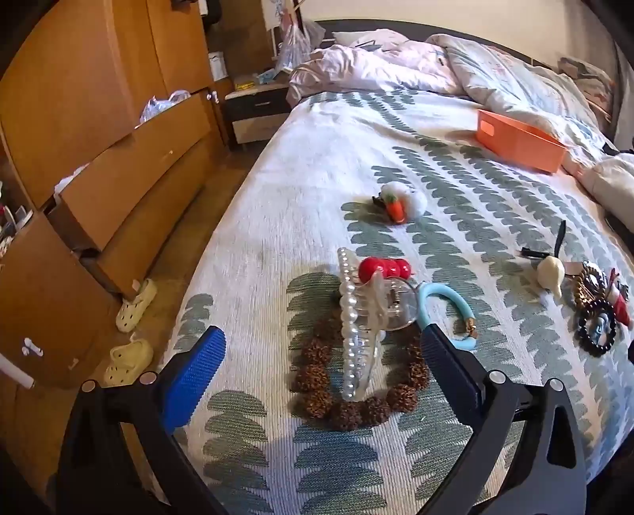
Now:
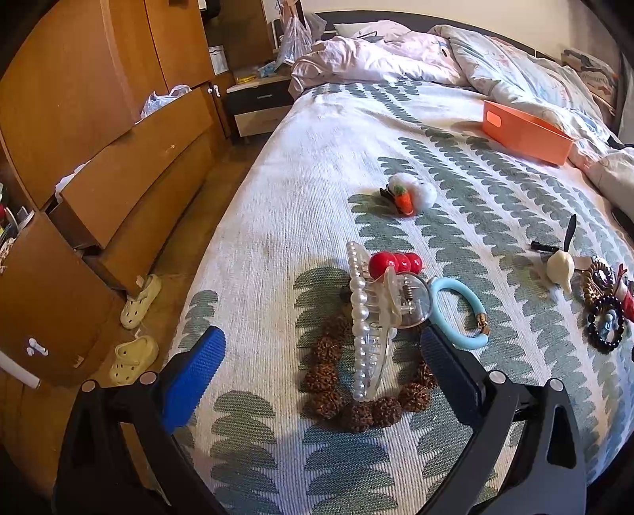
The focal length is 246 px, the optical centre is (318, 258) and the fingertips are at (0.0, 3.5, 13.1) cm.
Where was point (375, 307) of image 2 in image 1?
[364, 311]
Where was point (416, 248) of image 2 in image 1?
[406, 255]
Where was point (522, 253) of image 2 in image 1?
[512, 259]
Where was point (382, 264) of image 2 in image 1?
[370, 269]
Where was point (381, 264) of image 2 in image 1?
[369, 269]
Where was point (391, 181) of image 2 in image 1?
[383, 189]
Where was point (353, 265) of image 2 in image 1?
[343, 270]
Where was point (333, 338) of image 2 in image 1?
[324, 340]
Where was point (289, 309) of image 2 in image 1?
[282, 312]
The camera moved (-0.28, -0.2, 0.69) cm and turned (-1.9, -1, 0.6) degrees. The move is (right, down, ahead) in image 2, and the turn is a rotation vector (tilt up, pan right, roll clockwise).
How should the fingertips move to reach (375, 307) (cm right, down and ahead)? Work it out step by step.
In image 1: (364, 311)
Lens distortion: small
Without the rotation = (364, 311) rotated by (1.9, 1, -0.6) degrees = (369, 302)
Shift in x = 369 - 375 = -6 px, too small to triangulate
Estimated depth: about 13.4 cm
Right of the camera: about 3.2 cm
Down from the camera: about 2.8 cm
Offset = (right, down, depth) - fingertips = (3.2, 2.8, 13.4) - (0.0, 3.5, 13.1) = (3.2, -0.7, 0.3) cm
If I closed now, would that point be between the fingertips? maybe
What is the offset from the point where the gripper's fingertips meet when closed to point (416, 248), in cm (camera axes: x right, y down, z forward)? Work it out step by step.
In image 1: (406, 255)
Lens distortion: small
Without the rotation = (406, 255) rotated by (1.9, 1, -0.6) degrees = (411, 246)
Shift in x = 411 - 416 = -5 px, too small to triangulate
Estimated depth: about 20.7 cm
Right of the camera: about 8.8 cm
Down from the camera: about -0.9 cm
Offset = (right, down, depth) - fingertips = (8.8, -0.9, 20.7) - (0.0, 3.5, 13.1) = (8.8, -4.4, 7.6) cm
If I closed now, would that point be between the fingertips? no
